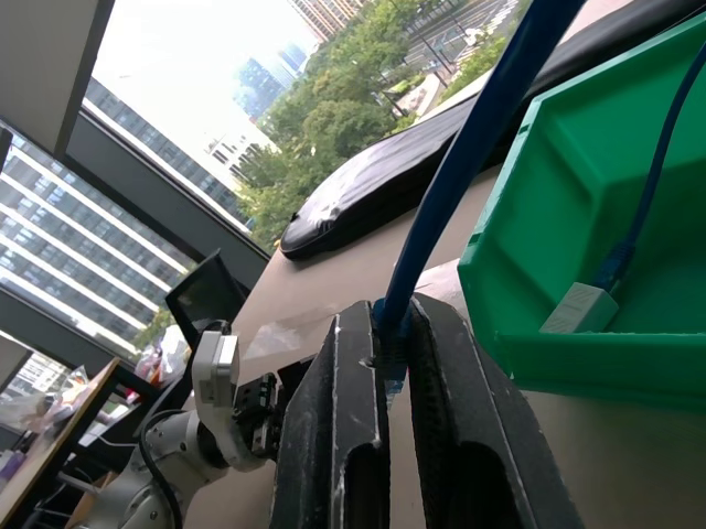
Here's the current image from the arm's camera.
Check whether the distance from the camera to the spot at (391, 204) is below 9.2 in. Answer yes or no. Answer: No.
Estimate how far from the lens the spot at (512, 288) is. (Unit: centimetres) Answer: 22.7
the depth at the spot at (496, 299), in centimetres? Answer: 22.1
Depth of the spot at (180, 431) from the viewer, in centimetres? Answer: 35.0
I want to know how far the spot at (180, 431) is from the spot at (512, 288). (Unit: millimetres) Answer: 282
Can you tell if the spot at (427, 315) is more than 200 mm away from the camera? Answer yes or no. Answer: No.
